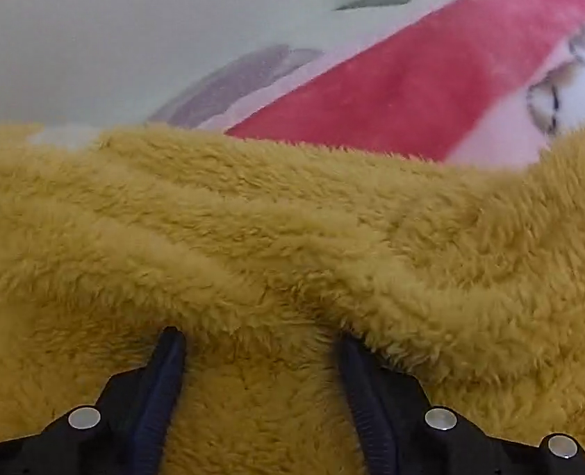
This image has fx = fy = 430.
(1) what's the real distance the spot at [294, 246] to the spot at [273, 89]
Answer in a sentence.
Solution: A string stretched from the spot at [294, 246] to the spot at [273, 89] would measure 9.4 inches.
(2) Determine whether the spot at [23, 260] is positioned at a distance of less than 1.5 inches from the camera.
Solution: No.
(3) Which is farther out, the spot at [292, 90] or the spot at [363, 417]? Answer in a sentence.
Solution: Of the pair the spot at [292, 90] and the spot at [363, 417], the one farther out is the spot at [292, 90].
(4) Find the depth of the spot at [1, 43]. Answer in a sentence.
Solution: Looking through the camera, the spot at [1, 43] is about 11.0 inches away.
(5) Say the depth of the spot at [231, 317]. Answer in a sentence.
Solution: The estimated depth of the spot at [231, 317] from the camera is 3.7 inches.
(6) From the camera's point of view, is the spot at [294, 246] or the spot at [273, 89] farther away? Answer in a sentence.
Solution: Of the spot at [273, 89] and the spot at [294, 246], the one with the larger depth is the spot at [273, 89].
